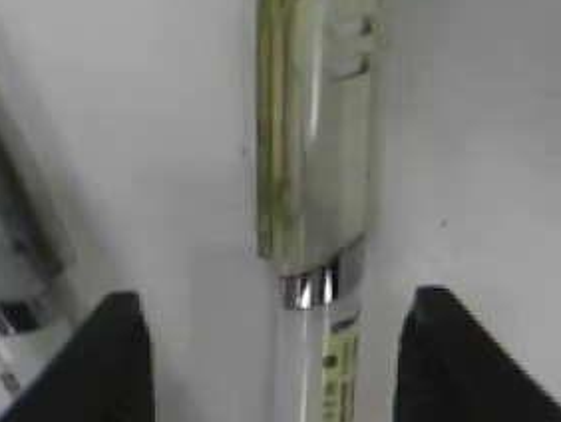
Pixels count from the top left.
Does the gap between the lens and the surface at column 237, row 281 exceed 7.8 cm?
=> yes
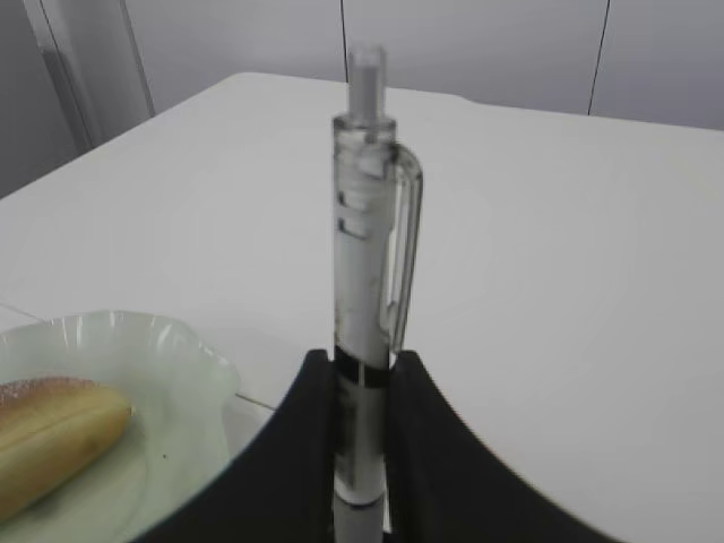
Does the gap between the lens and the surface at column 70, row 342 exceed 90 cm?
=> no
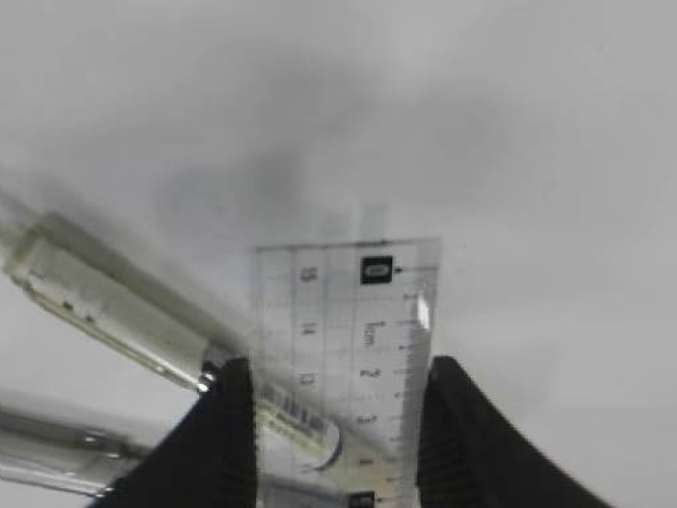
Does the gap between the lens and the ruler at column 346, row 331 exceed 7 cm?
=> yes
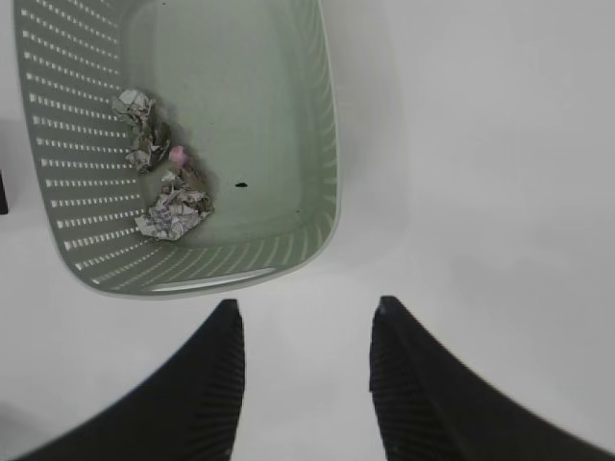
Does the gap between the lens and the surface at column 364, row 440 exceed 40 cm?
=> no
